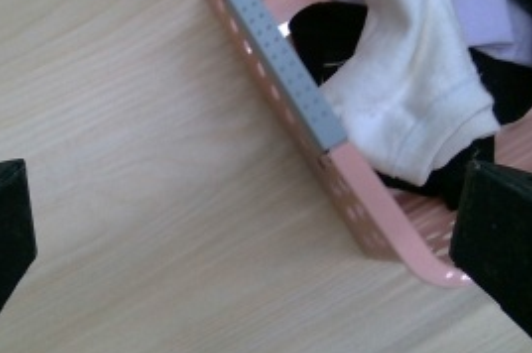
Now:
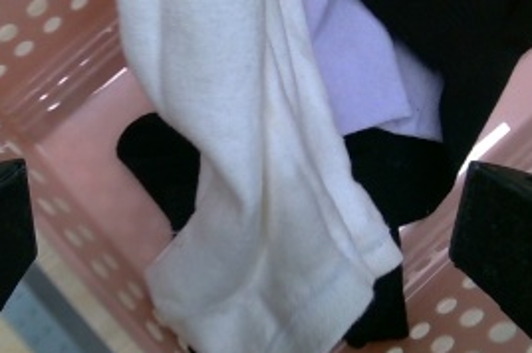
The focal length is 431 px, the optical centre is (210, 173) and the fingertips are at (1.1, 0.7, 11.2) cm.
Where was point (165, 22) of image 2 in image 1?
out of view
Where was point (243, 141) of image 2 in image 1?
out of view
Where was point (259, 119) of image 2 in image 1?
out of view
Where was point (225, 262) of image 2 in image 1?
[386, 68]
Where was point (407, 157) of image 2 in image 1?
[503, 78]
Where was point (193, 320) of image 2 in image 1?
[350, 116]
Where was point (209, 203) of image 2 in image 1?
[377, 30]
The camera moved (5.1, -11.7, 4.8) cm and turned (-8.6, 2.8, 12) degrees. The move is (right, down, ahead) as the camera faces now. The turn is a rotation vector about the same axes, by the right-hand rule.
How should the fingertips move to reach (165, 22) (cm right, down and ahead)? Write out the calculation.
Match in image 1: out of view, so can't triangulate
Estimated depth ≈ 12.3 cm
Right of the camera = (x - centre x) × depth / focal length = (165 - 210) × 12.3 / 431 = -1.3 cm
Down from the camera = (y - centre y) × depth / focal length = (22 - 173) × 12.3 / 431 = -4.3 cm
Offset = (right, down, depth) - fingertips = (-1.3, -4.3, 12.3) - (1.1, 0.7, 11.2) = (-2.4, -5.0, 1.1) cm
Between the fingers? no
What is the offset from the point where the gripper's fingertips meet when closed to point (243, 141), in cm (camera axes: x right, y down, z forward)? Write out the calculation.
Match in image 1: out of view, so can't triangulate
Estimated depth ≈ 12.7 cm
Right of the camera = (x - centre x) × depth / focal length = (243 - 210) × 12.7 / 431 = 1.0 cm
Down from the camera = (y - centre y) × depth / focal length = (141 - 173) × 12.7 / 431 = -0.9 cm
Offset = (right, down, depth) - fingertips = (1.0, -0.9, 12.7) - (1.1, 0.7, 11.2) = (-0.1, -1.6, 1.5) cm
Between the fingers? no
